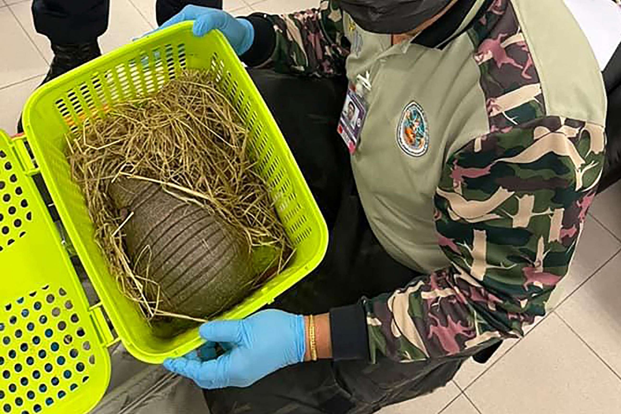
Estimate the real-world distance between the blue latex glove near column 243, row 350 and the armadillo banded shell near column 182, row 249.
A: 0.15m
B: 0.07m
A: 0.15m
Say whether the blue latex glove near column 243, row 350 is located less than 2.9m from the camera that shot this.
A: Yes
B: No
A: Yes
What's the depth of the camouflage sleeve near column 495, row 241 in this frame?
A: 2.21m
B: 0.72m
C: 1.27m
C: 1.27m
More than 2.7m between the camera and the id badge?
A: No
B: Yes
A: No
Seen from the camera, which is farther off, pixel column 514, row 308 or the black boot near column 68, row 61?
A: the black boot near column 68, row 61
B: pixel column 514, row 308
A: the black boot near column 68, row 61
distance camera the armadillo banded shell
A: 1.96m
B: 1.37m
B: 1.37m
